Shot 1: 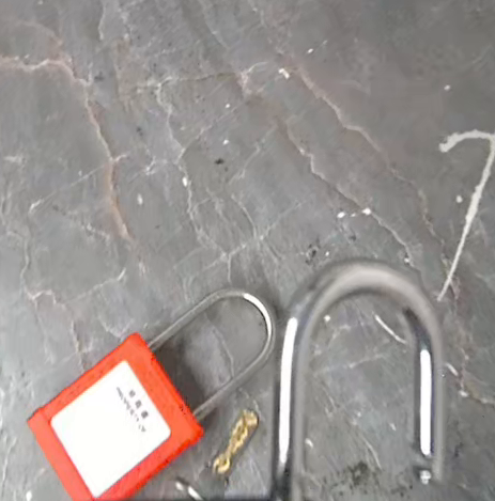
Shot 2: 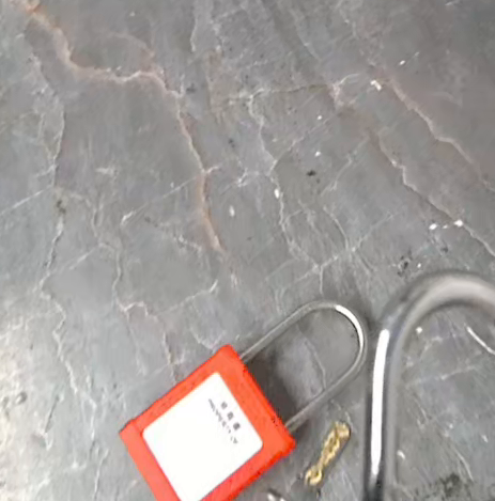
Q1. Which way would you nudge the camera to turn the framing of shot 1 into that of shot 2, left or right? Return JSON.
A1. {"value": "left"}

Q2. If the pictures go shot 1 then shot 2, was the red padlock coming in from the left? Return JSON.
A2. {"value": "yes"}

